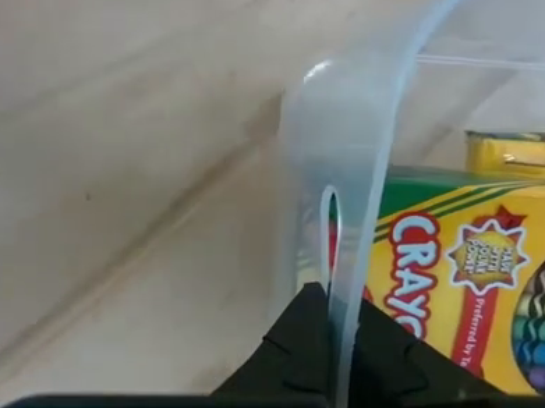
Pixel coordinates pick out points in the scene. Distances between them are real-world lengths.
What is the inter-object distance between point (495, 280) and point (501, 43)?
6.27 inches

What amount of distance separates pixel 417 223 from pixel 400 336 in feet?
0.172

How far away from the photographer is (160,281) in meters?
0.172

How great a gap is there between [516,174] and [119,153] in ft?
0.433

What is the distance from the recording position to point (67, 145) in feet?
0.508

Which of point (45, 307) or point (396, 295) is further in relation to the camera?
point (45, 307)

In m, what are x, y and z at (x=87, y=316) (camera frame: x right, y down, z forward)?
(-0.067, 0.041, 0.163)

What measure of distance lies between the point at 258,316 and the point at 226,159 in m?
0.068

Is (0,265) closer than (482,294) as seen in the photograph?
No

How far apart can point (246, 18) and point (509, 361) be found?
0.151 meters

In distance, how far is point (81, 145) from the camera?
0.514ft

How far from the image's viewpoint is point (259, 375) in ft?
0.201

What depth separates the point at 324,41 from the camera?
0.629 feet

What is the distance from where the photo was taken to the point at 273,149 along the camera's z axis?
0.187 meters

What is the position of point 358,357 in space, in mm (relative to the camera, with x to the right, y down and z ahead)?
(14, 25, 72)

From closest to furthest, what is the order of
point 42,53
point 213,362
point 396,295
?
point 396,295 < point 42,53 < point 213,362

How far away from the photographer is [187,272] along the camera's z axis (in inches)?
6.96

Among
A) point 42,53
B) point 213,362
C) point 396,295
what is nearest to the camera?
point 396,295

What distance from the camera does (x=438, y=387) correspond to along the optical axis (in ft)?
0.189

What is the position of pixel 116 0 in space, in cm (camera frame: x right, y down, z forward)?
(-5.3, -6.9, 15.7)

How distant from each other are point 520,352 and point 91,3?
176mm

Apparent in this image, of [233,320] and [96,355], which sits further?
[233,320]

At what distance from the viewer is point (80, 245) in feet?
0.523
